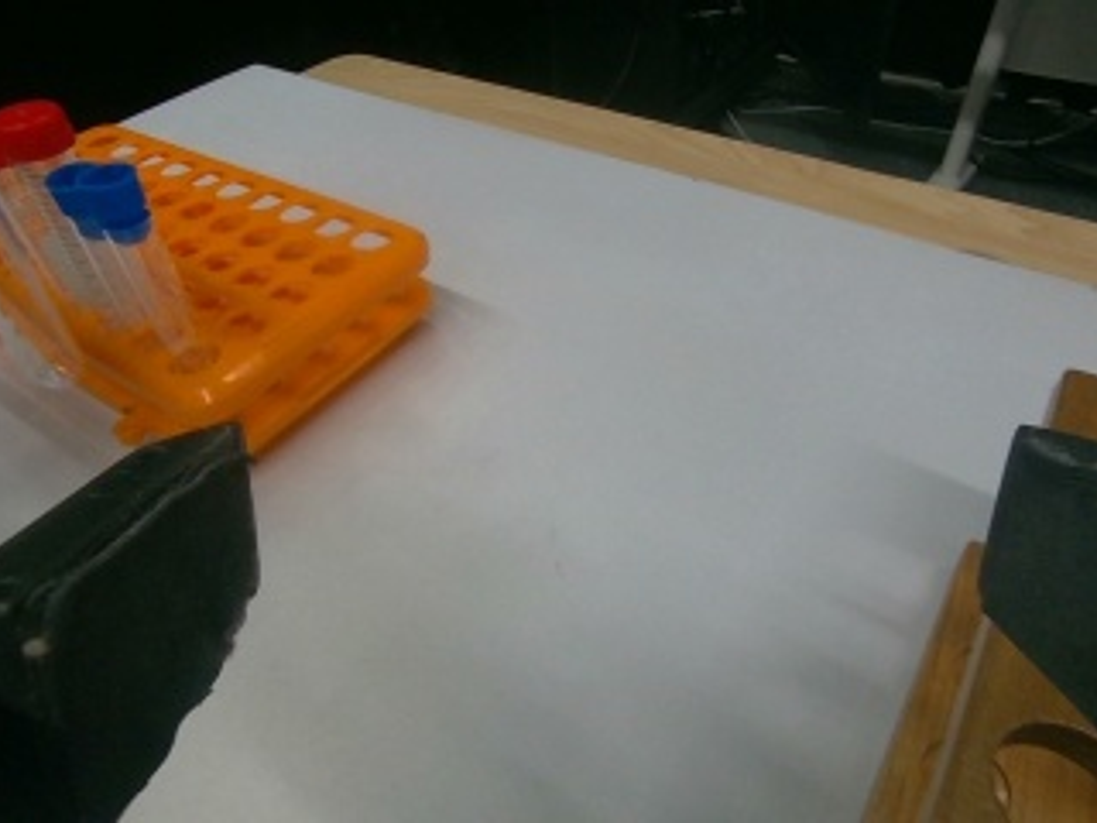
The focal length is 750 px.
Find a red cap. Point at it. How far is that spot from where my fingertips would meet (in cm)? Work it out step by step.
Where the fingertips would meet: pixel (599, 454), depth ≈ 11.2 cm
Red cap: pixel (25, 132), depth ≈ 22.0 cm
Ahead = object depth − fingertip depth = 22.0 − 11.2 = 10.8 cm
Right of the fingertips ≈ -16.2 cm
Down from the fingertips ≈ -9.0 cm
Straight-line distance = √(ahead² + right² + down²) = √(10.8² + (-16.2)² + (-9.0)²) = 21.4 cm
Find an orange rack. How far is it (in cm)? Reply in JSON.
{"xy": [303, 265], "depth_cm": 29.9}
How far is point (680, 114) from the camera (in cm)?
168.3
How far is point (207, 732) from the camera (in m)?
0.214
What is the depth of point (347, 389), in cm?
31.6
